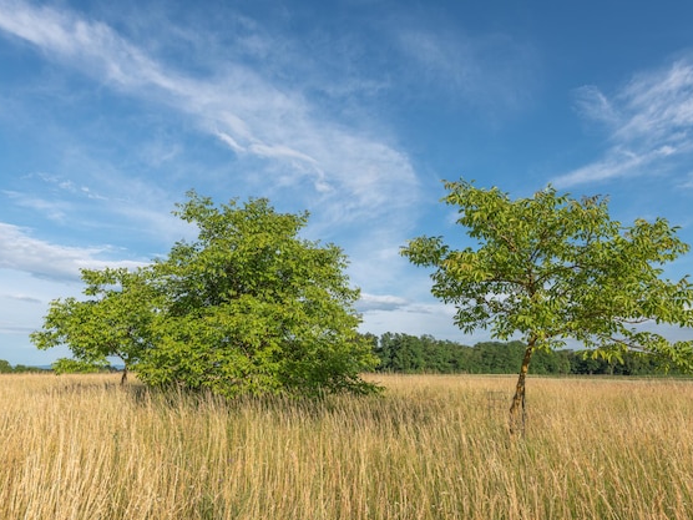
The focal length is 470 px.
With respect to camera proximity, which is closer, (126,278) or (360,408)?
(360,408)

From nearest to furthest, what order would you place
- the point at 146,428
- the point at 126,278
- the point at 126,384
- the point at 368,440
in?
the point at 368,440 < the point at 146,428 < the point at 126,278 < the point at 126,384

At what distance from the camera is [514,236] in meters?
9.10

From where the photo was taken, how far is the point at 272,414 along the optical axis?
11356 mm

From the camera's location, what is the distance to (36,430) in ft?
24.7

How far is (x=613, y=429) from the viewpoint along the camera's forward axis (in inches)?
319

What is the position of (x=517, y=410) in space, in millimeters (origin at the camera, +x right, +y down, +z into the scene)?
(3497, 3080, 9432)

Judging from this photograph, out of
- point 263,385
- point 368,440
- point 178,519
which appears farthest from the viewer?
point 263,385

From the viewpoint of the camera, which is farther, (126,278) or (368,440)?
(126,278)

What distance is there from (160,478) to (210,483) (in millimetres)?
661

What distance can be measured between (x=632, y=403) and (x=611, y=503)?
13.3 metres

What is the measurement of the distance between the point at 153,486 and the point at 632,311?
26.3 ft

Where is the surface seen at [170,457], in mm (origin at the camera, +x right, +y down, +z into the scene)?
(-2826, 3161, 7566)

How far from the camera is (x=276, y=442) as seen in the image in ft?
28.4

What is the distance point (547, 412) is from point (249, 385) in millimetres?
8421

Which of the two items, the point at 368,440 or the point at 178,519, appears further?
the point at 368,440

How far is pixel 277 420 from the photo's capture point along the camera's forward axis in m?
11.6

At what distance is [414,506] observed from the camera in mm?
5643

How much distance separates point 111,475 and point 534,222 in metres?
8.11

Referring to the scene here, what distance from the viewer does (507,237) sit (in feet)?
29.8

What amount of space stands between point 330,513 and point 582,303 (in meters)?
6.18

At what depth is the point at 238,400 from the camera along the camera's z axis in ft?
45.2

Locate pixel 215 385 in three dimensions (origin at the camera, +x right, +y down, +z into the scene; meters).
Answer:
(-3.14, 3.01, 11.25)
